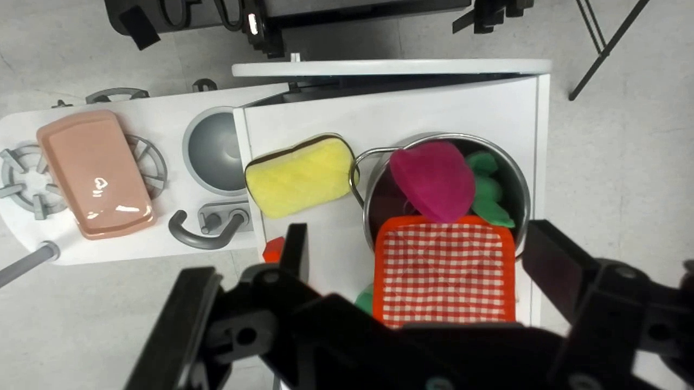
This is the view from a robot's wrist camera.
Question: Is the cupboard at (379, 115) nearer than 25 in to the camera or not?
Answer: Yes

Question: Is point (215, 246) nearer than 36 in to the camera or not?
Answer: Yes

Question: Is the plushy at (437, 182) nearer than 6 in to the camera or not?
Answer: No

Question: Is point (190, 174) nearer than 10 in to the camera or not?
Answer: No

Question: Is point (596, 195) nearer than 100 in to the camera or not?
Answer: Yes

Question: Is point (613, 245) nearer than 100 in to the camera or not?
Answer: Yes

